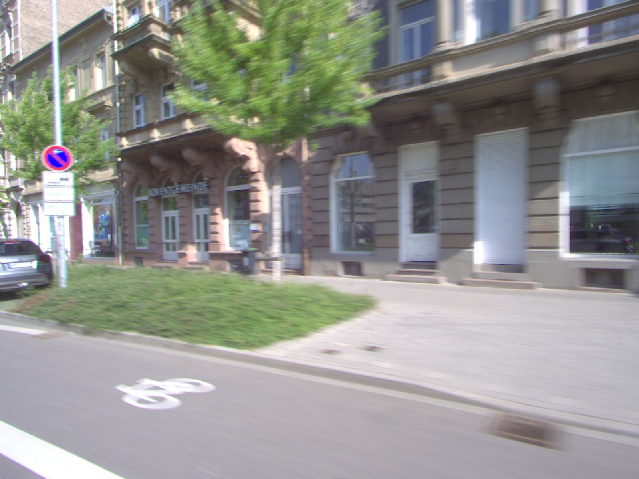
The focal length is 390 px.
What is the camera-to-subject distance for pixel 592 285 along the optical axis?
8.73 metres

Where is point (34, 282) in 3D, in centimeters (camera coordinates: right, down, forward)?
(-773, 112, 1105)

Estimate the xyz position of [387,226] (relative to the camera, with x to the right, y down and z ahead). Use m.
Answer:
(2.05, -0.38, 11.62)

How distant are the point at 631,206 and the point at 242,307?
28.3 feet

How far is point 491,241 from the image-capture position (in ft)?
33.5

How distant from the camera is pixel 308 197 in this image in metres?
13.4

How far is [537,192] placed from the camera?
30.3ft

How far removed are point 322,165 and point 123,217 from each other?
12223 millimetres

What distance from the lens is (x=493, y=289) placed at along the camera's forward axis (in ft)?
31.3

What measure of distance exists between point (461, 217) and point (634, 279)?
398 centimetres

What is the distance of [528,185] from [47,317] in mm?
10963

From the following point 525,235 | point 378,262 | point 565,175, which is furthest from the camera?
point 378,262

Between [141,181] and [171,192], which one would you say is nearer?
[171,192]

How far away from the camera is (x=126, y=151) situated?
1724 centimetres

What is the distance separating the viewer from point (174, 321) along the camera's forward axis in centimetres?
644

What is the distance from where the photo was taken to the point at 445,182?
415 inches

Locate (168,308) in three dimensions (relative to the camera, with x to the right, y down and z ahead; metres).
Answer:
(-2.52, 1.11, 6.69)

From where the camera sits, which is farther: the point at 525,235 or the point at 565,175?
the point at 525,235

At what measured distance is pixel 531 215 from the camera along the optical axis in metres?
9.33

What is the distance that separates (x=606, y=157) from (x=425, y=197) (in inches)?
474

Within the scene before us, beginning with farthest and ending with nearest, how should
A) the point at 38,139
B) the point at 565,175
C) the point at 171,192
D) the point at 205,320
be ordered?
the point at 171,192, the point at 38,139, the point at 565,175, the point at 205,320

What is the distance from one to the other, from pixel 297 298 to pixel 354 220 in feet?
26.5
